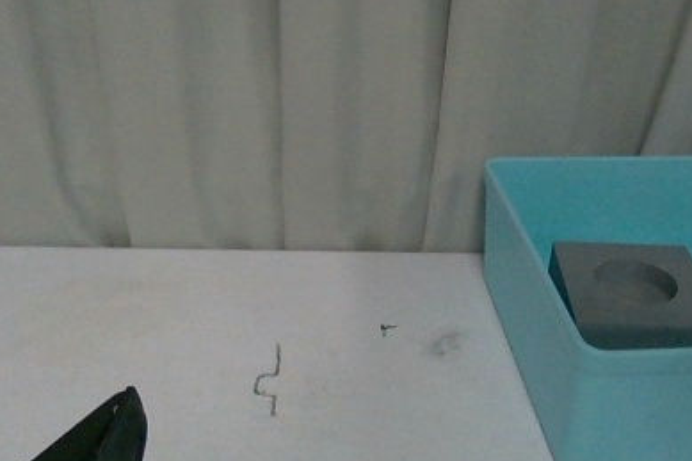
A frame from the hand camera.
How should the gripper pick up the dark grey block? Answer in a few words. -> Grip opposite sides, lift straight up.
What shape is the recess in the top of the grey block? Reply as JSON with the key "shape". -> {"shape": "round"}
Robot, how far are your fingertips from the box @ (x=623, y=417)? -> 312 millimeters.
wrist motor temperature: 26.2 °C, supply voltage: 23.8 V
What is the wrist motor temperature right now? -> The wrist motor is at 26.2 °C.
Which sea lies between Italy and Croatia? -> The Adriatic Sea lies between Italy and Croatia.
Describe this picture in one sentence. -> A light blue bin holding a dark grey block stands on a marked white table in front of a pale curtain, with a dark gripper tip at the lower left.
